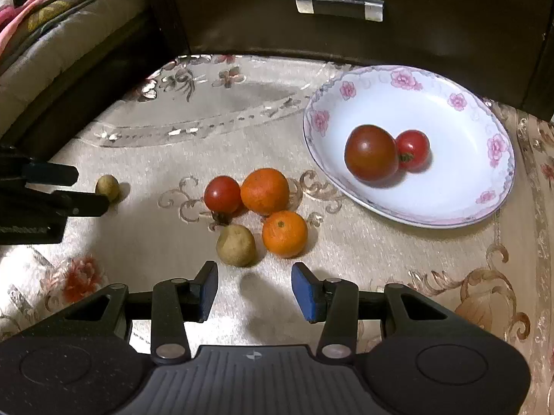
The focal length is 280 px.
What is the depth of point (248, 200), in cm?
20.1
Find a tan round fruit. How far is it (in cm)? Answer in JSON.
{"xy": [236, 246], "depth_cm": 18.0}
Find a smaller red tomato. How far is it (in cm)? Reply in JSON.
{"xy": [415, 149], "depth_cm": 18.3}
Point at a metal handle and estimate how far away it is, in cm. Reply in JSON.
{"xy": [340, 8], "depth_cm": 22.2}
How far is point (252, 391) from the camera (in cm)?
4.5
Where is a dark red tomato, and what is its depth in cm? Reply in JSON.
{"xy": [371, 152], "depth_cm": 17.6}
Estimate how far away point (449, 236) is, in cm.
16.9
